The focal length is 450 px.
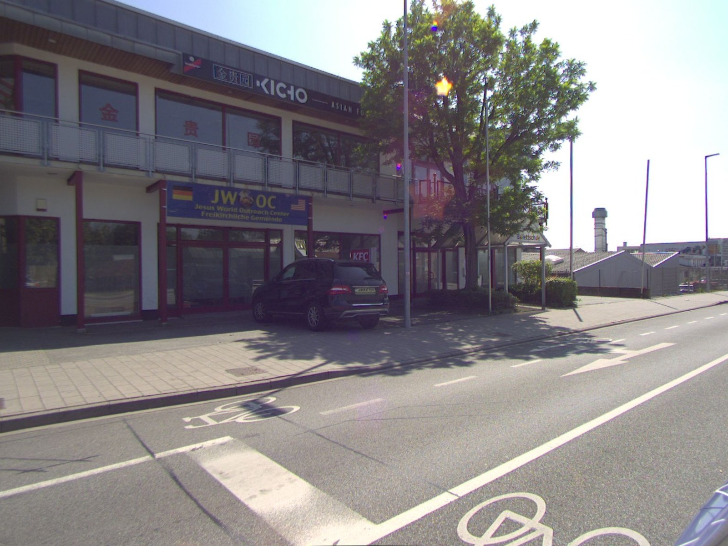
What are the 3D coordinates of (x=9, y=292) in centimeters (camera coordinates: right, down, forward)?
(-914, 48, 1172)

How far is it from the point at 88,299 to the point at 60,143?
4190 millimetres

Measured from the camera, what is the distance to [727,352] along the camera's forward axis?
8359 millimetres

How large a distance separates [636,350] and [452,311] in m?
7.61

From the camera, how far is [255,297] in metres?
13.6

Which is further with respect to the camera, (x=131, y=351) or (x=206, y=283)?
(x=206, y=283)

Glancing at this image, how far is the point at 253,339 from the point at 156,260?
6.00 m

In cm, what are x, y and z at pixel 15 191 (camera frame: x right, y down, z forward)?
(-894, -202, 1164)

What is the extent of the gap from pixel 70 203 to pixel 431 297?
12472mm

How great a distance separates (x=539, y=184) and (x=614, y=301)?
320 inches

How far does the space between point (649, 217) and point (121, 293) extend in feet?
82.5

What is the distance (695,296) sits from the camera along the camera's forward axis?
24974mm

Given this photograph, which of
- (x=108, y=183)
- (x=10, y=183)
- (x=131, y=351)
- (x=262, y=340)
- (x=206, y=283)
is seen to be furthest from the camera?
(x=206, y=283)

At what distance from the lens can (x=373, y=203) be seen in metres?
17.3

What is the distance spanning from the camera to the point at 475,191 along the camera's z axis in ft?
62.1

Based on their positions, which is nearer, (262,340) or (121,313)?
(262,340)

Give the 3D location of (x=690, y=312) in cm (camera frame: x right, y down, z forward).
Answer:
(1265, 147, 1738)

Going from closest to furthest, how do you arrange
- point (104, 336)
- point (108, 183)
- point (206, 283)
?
1. point (104, 336)
2. point (108, 183)
3. point (206, 283)

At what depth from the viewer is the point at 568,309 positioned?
17.0 meters

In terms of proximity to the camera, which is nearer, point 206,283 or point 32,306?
point 32,306

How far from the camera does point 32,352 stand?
8455 millimetres

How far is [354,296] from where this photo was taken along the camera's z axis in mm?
10714

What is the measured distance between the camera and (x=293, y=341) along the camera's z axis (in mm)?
9484
